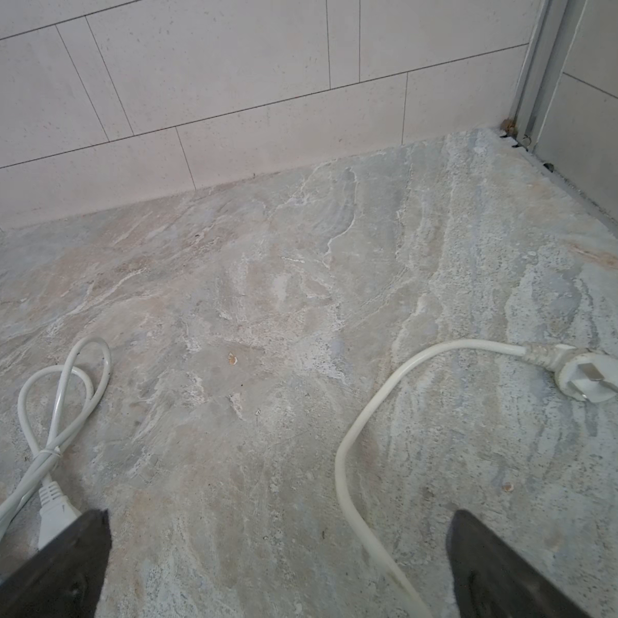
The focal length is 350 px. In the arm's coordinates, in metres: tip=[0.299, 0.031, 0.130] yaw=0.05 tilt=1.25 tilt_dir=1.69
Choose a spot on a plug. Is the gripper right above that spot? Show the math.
Plug: at (58, 513)
Going straight down, the gripper lands at: (312, 608)
Gap right in the picture ≈ -0.152 m
Gap up in the picture ≈ 0.047 m
Picture right, in the arm's axes = (cos(yaw), sin(yaw)) = (cos(0.05), sin(0.05)) = (0.999, 0.050)
Picture up, in the arm's axes = (-sin(yaw), cos(yaw)) = (-0.050, 0.999)
Move = gap right × picture right + gap up × picture up = -0.152 × (0.999, 0.050) + 0.047 × (-0.050, 0.999) = (-0.154, 0.039) m
New position = tip + move = (0.299, 0.031) + (-0.154, 0.039) = (0.145, 0.070) m
Length of the move = √((-0.154)² + 0.039²) = 0.159 m
Lined up (within 0.02 m)? 0.159 ≥ 0.02, so no
